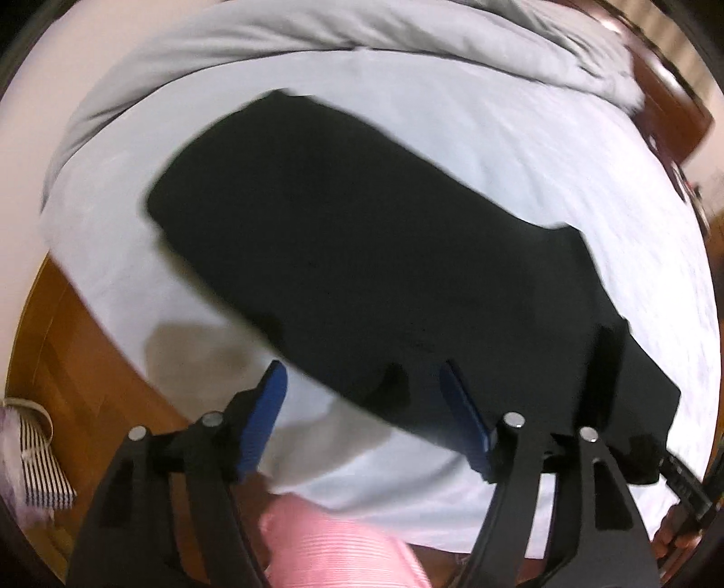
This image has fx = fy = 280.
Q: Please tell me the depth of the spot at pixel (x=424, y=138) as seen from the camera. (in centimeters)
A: 25.5
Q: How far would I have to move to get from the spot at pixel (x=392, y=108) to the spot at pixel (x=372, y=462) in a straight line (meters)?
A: 0.342
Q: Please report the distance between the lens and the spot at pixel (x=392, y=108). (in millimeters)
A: 264
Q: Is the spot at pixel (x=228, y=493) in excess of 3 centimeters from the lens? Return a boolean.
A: true
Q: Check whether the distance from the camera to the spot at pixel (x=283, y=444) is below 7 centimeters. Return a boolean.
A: false
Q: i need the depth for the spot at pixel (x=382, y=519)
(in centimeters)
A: 14.5
